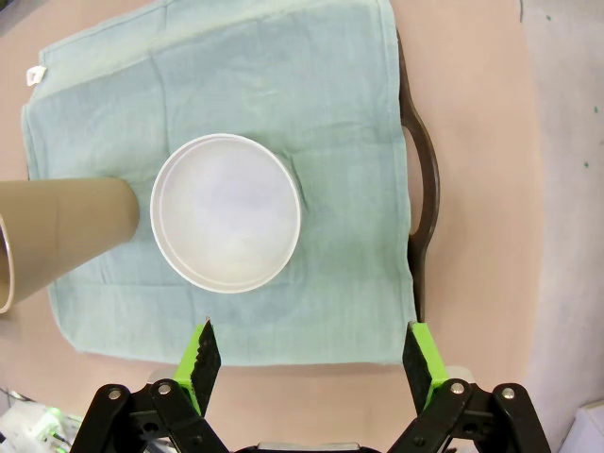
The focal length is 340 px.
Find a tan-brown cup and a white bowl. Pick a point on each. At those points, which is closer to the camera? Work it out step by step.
Tan-brown cup: at (61, 237), depth ≈ 19.2 cm
White bowl: at (227, 212), depth ≈ 27.8 cm
Compare the depths: 19.2 < 27.8
Closer to the camera: tan-brown cup
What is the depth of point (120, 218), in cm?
26.9
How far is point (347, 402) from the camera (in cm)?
32.1
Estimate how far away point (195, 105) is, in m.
0.270
